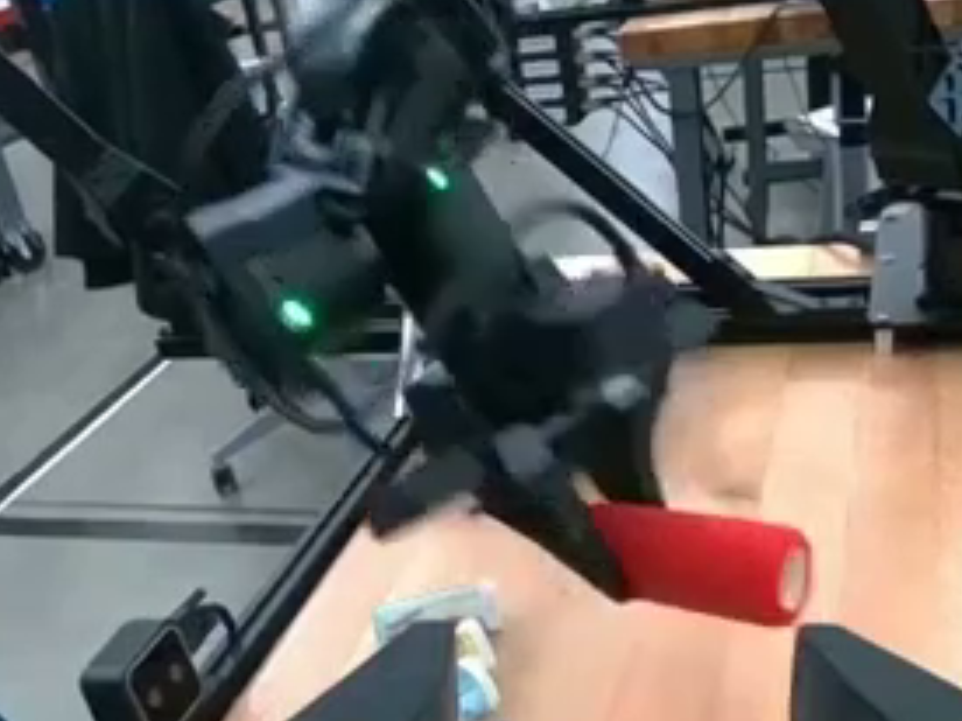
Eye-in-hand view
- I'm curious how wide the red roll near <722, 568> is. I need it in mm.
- Just about 39 mm.
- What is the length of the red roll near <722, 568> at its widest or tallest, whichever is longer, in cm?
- It measures roughly 8.5 cm.
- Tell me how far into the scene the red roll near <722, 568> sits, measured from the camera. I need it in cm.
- I'd say 46.2 cm.
